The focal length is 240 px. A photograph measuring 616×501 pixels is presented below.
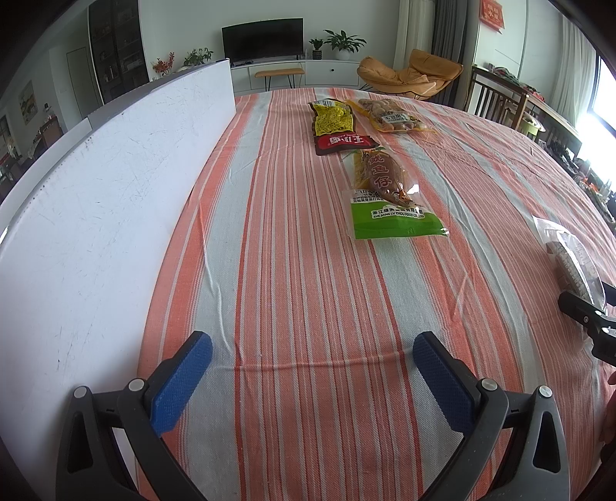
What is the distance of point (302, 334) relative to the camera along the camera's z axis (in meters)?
0.117

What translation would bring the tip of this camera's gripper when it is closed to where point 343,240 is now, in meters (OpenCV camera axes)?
(0.022, -0.051, 0.023)

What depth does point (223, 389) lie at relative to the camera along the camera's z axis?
0.099m

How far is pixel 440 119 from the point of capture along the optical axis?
13.11 inches

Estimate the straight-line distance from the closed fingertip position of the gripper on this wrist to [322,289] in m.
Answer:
0.022

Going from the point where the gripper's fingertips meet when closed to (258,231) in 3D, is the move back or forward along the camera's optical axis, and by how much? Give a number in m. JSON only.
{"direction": "forward", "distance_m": 0.028}

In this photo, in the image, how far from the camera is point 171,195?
0.161m

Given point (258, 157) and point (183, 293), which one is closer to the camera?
point (183, 293)

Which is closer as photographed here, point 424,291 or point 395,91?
point 424,291

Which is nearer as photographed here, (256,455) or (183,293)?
(256,455)

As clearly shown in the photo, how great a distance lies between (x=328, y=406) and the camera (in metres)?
0.095

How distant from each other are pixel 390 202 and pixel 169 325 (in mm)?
164

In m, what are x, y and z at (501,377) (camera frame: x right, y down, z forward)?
(0.112, 0.066, 0.094)

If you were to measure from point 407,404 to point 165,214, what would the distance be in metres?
0.200

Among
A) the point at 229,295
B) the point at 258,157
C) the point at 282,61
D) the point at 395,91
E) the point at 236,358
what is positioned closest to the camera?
the point at 236,358

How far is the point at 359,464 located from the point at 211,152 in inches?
12.02

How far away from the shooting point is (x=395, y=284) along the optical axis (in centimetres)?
13.4

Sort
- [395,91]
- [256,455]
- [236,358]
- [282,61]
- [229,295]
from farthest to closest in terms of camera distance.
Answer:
[282,61] → [395,91] → [229,295] → [236,358] → [256,455]

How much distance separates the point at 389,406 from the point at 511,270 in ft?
0.473

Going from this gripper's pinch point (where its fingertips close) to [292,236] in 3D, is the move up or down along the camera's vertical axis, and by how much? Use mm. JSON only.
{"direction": "up", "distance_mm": 54}

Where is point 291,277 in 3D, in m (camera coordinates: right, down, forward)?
(-0.011, 0.007, 0.137)

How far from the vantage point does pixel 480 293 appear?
12.8 centimetres

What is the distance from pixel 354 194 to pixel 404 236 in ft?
0.167

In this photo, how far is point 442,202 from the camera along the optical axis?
0.598 feet

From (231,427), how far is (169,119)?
0.689 feet

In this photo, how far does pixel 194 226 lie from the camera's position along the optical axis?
164 mm

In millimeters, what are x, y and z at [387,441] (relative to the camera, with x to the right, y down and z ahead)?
(35, 81, 83)
